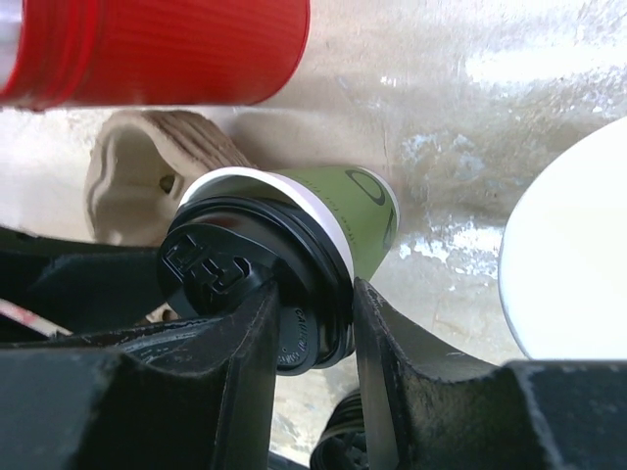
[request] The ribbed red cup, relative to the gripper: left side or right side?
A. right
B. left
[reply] B
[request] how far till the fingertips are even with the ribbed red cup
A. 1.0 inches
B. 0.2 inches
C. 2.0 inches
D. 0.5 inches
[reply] C
